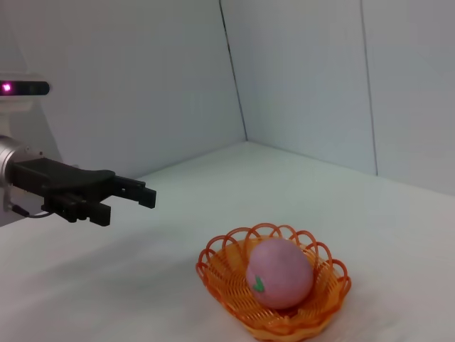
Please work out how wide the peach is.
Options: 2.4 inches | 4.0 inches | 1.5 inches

2.4 inches

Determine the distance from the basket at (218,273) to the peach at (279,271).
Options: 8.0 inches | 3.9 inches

3.9 inches

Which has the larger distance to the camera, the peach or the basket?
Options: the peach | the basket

the basket

